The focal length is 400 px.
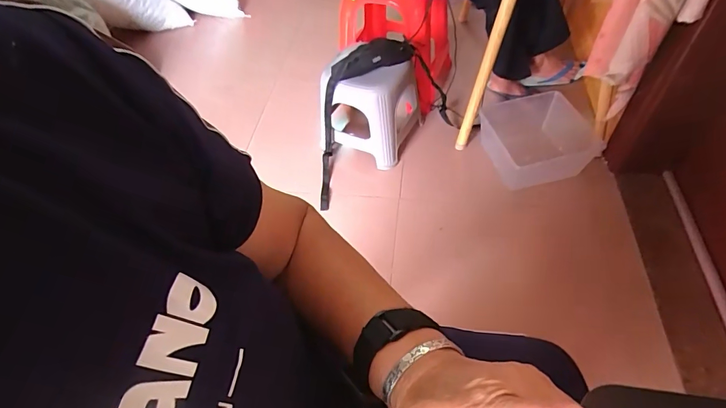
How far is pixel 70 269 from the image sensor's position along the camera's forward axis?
169mm

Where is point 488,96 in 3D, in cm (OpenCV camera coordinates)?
(51.4, -44.1, 165.0)

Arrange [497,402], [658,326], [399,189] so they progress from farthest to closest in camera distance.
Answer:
[399,189] > [658,326] > [497,402]

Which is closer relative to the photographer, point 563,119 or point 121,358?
point 121,358

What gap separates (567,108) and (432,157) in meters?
0.489

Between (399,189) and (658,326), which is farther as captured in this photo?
(399,189)

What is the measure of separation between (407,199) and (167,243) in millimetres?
1172

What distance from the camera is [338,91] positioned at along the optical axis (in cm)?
126.8

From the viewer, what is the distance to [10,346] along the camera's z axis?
15.0cm

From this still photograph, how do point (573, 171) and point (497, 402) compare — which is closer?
point (497, 402)

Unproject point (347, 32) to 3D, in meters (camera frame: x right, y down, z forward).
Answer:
(-0.058, -0.651, 1.527)

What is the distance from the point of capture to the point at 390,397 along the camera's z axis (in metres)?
0.254

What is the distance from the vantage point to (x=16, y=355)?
5.97 inches

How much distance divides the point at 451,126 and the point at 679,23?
28.96 inches

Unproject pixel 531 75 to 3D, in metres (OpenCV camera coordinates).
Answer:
(0.653, -0.498, 1.552)

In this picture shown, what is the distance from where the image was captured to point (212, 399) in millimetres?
196

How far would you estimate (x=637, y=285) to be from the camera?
1.100 m

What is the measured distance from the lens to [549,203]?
4.193 ft

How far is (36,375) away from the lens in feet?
0.511

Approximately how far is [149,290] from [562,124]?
4.903ft

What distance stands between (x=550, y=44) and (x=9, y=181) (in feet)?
5.347

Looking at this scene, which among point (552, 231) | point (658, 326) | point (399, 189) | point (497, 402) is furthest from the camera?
point (399, 189)

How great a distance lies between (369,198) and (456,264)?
0.365 meters
